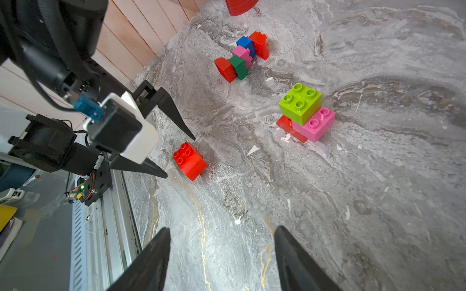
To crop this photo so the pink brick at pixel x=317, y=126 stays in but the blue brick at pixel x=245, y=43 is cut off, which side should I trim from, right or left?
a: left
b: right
a
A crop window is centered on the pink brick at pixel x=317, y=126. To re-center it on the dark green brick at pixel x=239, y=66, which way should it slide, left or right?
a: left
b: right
a
